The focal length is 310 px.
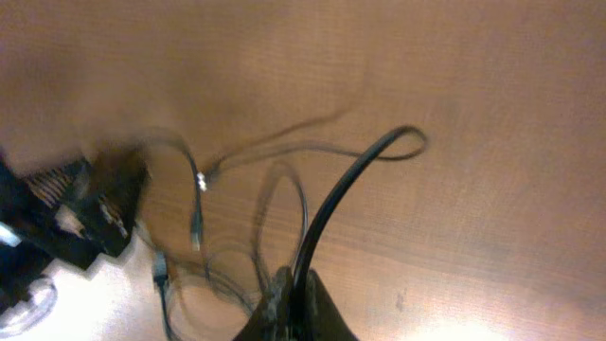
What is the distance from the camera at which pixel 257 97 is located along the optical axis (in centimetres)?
31.6

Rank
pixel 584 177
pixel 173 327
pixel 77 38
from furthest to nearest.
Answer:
pixel 77 38 → pixel 173 327 → pixel 584 177

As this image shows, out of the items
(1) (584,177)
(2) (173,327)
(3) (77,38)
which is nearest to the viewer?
(1) (584,177)

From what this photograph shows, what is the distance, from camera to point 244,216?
31.3 cm

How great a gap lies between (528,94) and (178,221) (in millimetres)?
362

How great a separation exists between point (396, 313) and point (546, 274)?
5.33 inches

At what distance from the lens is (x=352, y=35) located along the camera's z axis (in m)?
0.304

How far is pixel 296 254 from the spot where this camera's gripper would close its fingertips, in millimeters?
214

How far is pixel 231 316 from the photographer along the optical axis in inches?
12.27

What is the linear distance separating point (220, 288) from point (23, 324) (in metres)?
0.243

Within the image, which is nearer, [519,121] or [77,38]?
[519,121]

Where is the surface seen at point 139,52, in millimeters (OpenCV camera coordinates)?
(-179, -130, 340)

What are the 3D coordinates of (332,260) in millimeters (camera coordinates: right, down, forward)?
(31, 88, 297)

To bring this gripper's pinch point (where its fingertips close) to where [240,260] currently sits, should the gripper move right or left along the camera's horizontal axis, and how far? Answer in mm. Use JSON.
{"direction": "left", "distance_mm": 60}

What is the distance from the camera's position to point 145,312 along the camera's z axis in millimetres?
327

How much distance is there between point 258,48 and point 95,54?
0.636 ft

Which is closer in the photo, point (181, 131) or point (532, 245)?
point (532, 245)

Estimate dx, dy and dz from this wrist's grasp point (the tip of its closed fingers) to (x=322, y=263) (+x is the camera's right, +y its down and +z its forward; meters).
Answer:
(0.022, 0.057, 0.204)

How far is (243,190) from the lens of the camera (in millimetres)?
315

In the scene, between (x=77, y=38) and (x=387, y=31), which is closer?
(x=387, y=31)

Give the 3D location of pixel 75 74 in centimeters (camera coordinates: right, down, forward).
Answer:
(-26.0, -11.0, 35.2)

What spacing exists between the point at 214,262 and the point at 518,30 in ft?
1.207

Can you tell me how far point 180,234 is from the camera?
32.4cm

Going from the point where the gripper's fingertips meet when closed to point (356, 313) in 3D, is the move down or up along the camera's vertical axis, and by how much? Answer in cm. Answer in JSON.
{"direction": "down", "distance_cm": 10.2}

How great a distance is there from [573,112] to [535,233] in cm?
11.3

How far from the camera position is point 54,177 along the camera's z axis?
11.85 inches

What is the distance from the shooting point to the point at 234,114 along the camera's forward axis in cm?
31.9
